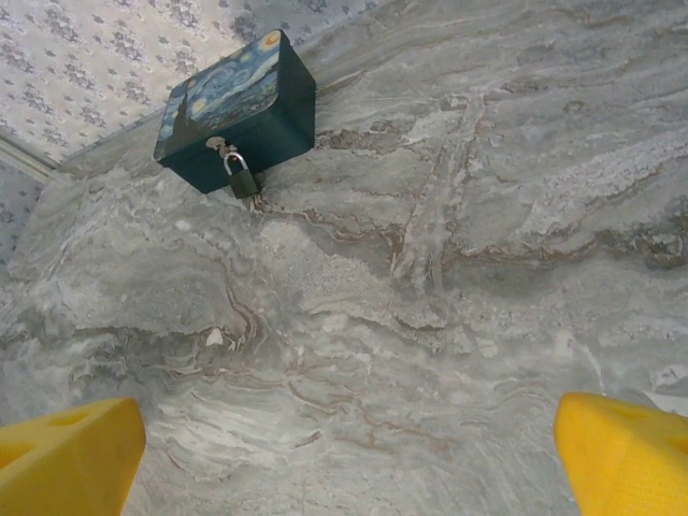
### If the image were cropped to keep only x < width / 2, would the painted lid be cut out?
no

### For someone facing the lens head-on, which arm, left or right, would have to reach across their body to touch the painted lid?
left

